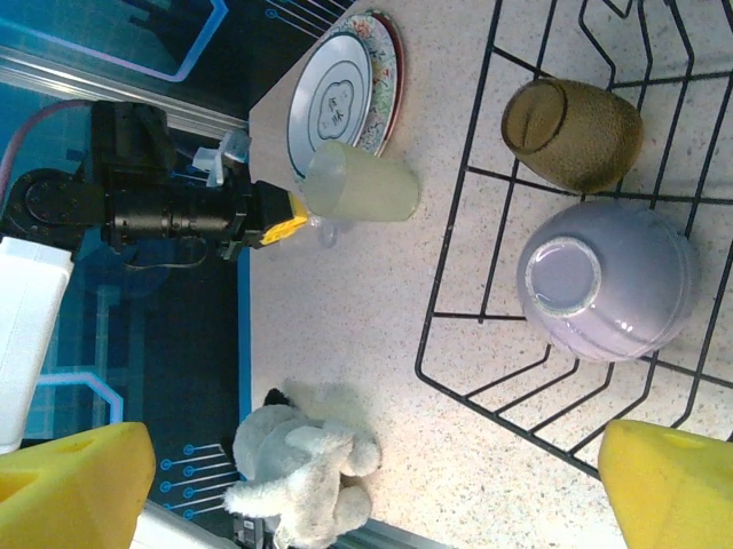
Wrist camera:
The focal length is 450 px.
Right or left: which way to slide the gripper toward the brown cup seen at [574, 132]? Right.
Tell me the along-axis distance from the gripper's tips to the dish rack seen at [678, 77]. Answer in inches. 10.9 in more.
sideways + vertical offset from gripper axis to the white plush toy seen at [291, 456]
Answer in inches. To center the white plush toy seen at [291, 456] on the tool axis, the gripper moves 3.4 in to the left and 12.5 in down.
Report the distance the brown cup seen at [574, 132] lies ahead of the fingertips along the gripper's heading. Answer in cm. Roughly 22.3 cm ahead of the tips.
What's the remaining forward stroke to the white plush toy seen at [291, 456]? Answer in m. 0.284 m ahead.
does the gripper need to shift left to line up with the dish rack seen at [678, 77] No
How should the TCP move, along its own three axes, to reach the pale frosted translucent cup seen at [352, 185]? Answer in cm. Go 1.9 cm to the left, 4.0 cm down and 36.6 cm forward.
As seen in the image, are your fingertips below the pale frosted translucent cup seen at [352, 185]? Yes.
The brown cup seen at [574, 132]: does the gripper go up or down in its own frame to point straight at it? For pointing at the brown cup seen at [574, 132], the required vertical shift in the end effector's frame is up.
